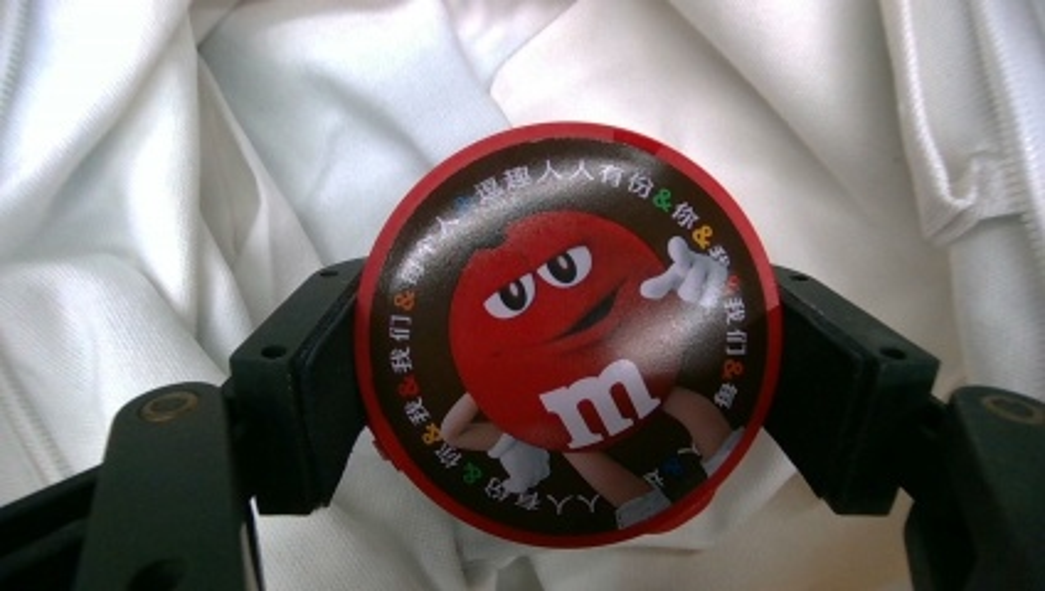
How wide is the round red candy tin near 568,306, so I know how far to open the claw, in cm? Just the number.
6.2
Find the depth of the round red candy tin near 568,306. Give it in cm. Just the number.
7.5
